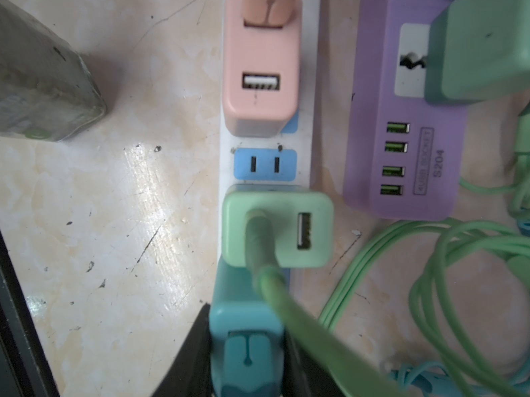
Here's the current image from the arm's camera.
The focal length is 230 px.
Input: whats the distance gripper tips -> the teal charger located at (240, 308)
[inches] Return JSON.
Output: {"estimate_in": 1.1}
